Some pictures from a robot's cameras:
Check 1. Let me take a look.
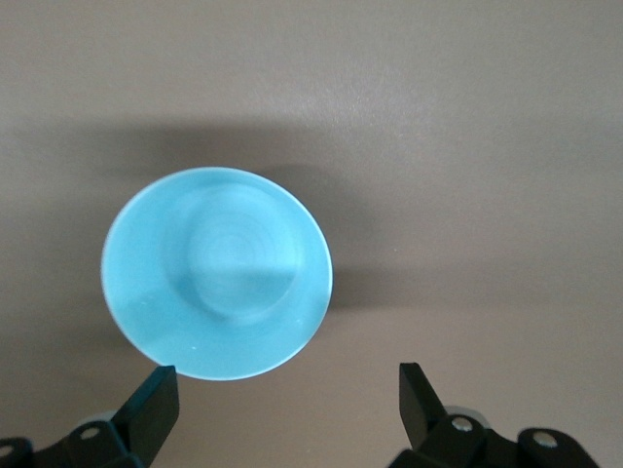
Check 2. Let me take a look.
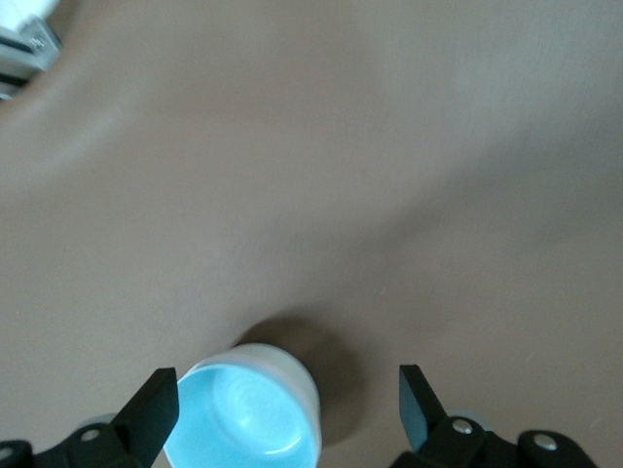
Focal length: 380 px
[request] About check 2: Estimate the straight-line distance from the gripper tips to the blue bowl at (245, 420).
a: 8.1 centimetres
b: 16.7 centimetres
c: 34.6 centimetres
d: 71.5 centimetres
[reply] b: 16.7 centimetres
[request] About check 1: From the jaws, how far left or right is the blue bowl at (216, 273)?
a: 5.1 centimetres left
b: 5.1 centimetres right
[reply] a: 5.1 centimetres left
